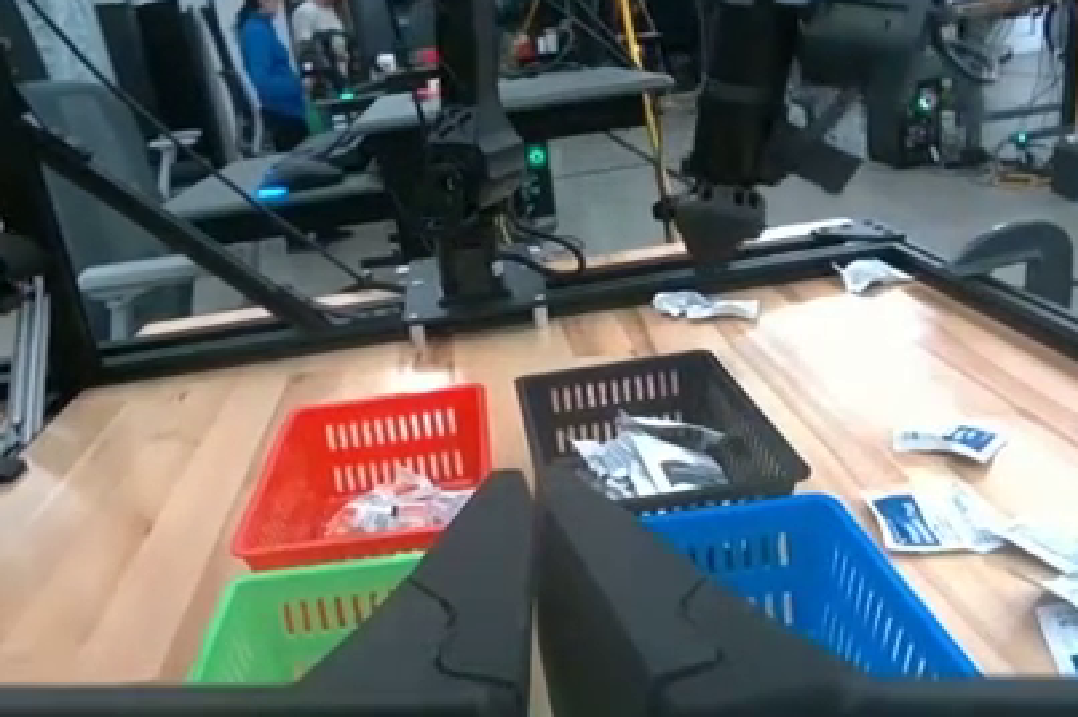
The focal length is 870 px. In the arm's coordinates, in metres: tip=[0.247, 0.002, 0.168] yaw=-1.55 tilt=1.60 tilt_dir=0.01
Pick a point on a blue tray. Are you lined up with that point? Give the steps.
Blue tray: at (785, 549)
Spot straight below the gripper: below the picture
Error right in the picture ≈ 0.097 m
Error up in the picture ≈ 0.195 m
Picture right, in the arm's axes = (cos(yaw), sin(yaw)) = (cos(-1.55), sin(-1.55)) = (0.021, -1.000)
Picture up, in the arm's axes = (-sin(yaw), cos(yaw)) = (1.000, 0.021)
Move = error right × picture right + error up × picture up = 0.097 × (0.021, -1.000) + 0.195 × (1.000, 0.021) = (0.197, -0.093) m
Target = tip + move = (0.247, 0.002) + (0.197, -0.093) = (0.444, -0.091) m
Distance to move = √(0.197² + (-0.093)²) = 0.218 m
Lined up (within 0.02 m)? 0.218 ≥ 0.02, so no
